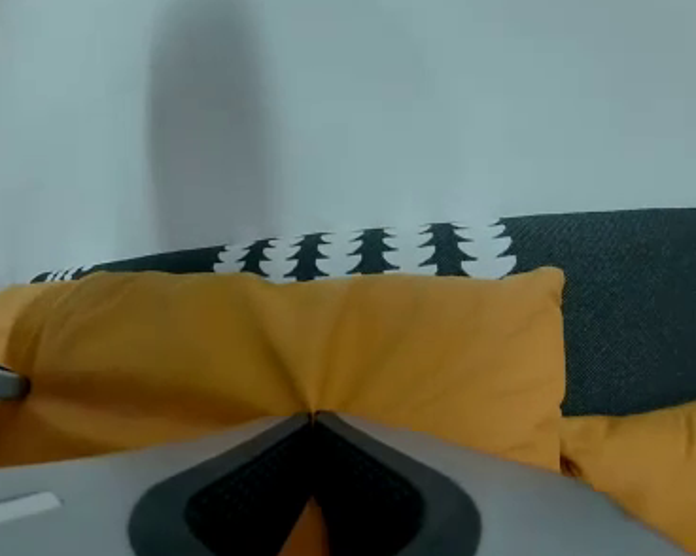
depth of the wall near x=473, y=25 ~211 millimetres
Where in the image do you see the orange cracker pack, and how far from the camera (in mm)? No orange cracker pack visible
